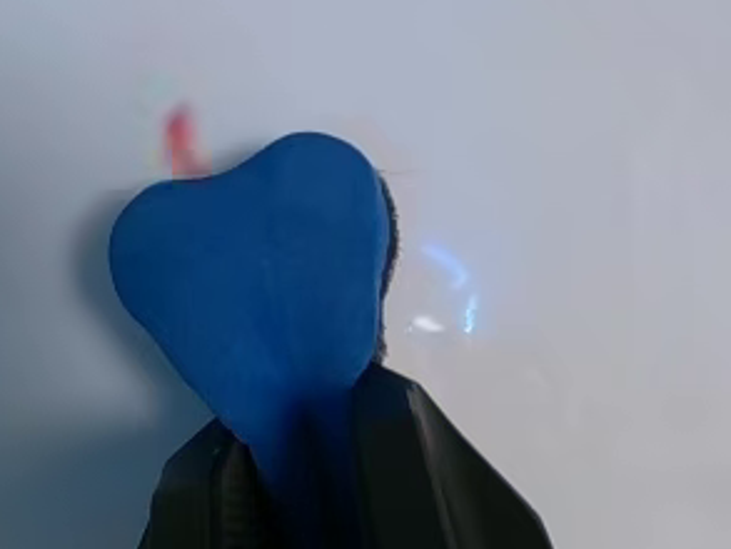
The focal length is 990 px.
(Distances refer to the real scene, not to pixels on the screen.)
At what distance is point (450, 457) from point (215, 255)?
0.136 ft

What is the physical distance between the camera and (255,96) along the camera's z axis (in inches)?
5.83

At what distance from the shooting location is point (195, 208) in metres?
0.13

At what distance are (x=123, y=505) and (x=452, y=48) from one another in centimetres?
8.8

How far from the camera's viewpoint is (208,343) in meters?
0.12

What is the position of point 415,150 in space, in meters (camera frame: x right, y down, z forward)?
(0.007, -0.018, 0.148)

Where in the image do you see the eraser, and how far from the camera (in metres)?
[258,260], 0.125 metres

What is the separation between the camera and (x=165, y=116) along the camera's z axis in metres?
0.15

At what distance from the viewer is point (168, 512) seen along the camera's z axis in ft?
0.34

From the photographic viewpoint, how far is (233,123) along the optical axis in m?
0.15

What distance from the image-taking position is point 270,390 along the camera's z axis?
12.2 centimetres

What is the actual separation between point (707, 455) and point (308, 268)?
7.2 centimetres

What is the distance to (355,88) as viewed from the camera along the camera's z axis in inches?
5.82

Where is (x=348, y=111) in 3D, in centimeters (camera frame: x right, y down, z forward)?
(-0.3, -2.4, 14.8)

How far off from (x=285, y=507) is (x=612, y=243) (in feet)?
0.21
